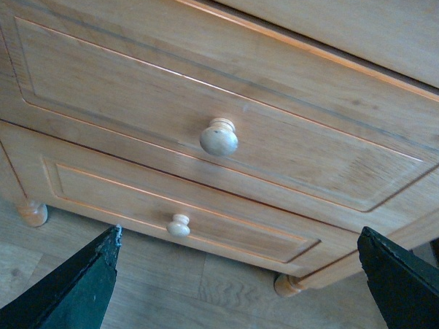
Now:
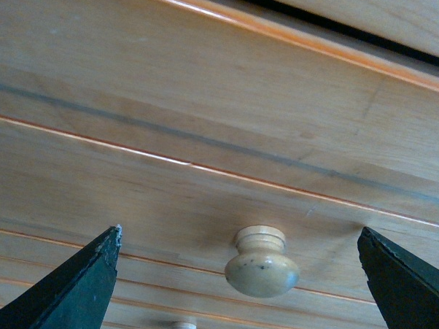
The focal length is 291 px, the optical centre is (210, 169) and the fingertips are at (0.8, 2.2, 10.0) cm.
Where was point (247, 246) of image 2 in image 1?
[212, 125]
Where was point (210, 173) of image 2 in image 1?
[193, 81]
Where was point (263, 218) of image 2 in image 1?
[222, 112]
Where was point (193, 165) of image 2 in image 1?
[185, 76]
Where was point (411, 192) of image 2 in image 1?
[290, 97]
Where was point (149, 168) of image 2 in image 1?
[164, 77]
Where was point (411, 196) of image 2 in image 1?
[291, 99]
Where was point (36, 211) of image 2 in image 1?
[103, 105]
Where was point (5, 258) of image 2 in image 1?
[75, 144]
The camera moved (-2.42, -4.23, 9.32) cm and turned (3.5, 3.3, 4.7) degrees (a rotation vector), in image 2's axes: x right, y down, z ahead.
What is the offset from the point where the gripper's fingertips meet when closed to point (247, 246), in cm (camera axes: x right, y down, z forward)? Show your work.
In image 1: (212, 125)
Lens distortion: small
Without the rotation = (212, 125) rotated by (-3.5, -3.3, -4.7) degrees = (192, 144)
Shift in y = 144 - 246 = -102 px
Pixels from centre = 144 - 169 = -25 px
Depth = (focal length · move down - pixels from centre · move ahead) / shift = (291 · (-4.23) - (-25) · 9.32) / (-102) = (-1230.93 - (-233)) / (-102) = -997.93 / (-102) = 9.8 cm
Right of the camera = (x - centre x) · depth / focal length = (247 - 210) · 9.8 / 291 = 1.2 cm
Down from the camera = (y - centre y) · depth / focal length = (246 - 169) · 9.8 / 291 = 2.6 cm
From the fingertips = (right, down, depth) - fingertips = (1.2, 2.6, 9.8) - (0.8, 2.2, 10.0) = (0.4, 0.4, -0.2) cm
Would closing now pinch that exact spot? yes
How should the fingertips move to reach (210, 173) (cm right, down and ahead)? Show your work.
In image 1: (193, 81)
Lens distortion: small
Without the rotation = (193, 81) rotated by (-3.5, -3.3, -4.7) degrees = (170, 102)
Shift in y = 102 - 173 = -71 px
Pixels from centre = 102 - 169 = -67 px
Depth = (focal length · move down - pixels from centre · move ahead) / shift = (291 · (-4.23) - (-67) · 9.32) / (-71) = (-1230.93 - (-624.44)) / (-71) = -606.49 / (-71) = 8.5 cm
Right of the camera = (x - centre x) · depth / focal length = (210 - 210) · 8.5 / 291 = 0.0 cm
Down from the camera = (y - centre y) · depth / focal length = (173 - 169) · 8.5 / 291 = 0.1 cm
From the fingertips = (right, down, depth) - fingertips = (0.0, 0.1, 8.5) - (0.8, 2.2, 10.0) = (-0.8, -2.1, -1.5) cm
Would closing now pinch that exact spot? no
